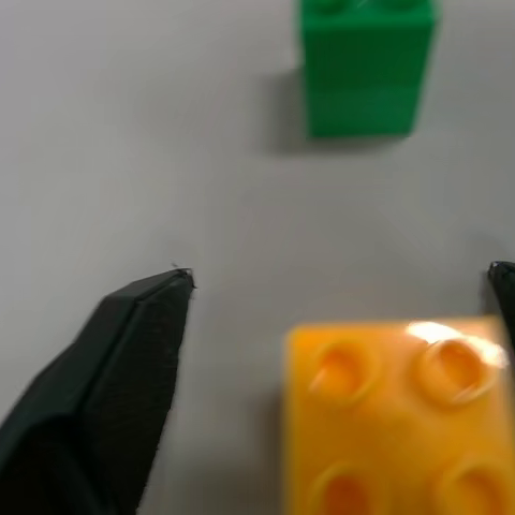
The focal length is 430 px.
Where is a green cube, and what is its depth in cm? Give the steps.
Position in the image: (366, 47)
Opposite edges: (304, 68), (426, 68)
Apparent span = 426 - 304 = 122 px
Physical span ≈ 2.8 cm
Distance = focal length * physical span / apparent span = 430 * 2.8 / 122 = 9.9 cm
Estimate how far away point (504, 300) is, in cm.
9.0
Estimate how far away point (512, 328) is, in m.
0.088
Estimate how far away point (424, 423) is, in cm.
6.1
